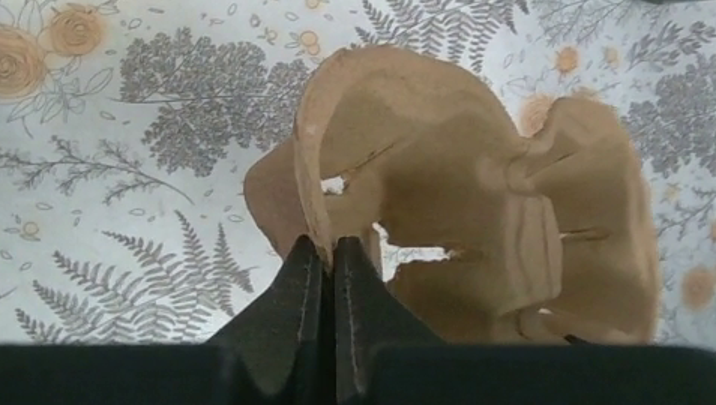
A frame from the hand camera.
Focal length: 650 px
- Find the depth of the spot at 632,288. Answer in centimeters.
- The depth is 24.5 cm.
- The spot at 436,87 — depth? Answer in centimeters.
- The depth is 17.1 cm.
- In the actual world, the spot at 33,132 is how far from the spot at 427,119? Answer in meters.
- Somewhere around 0.274 m.
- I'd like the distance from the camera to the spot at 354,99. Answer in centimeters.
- Maybe 15.2 cm.
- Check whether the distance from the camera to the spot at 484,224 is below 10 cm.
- no
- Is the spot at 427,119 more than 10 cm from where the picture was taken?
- yes
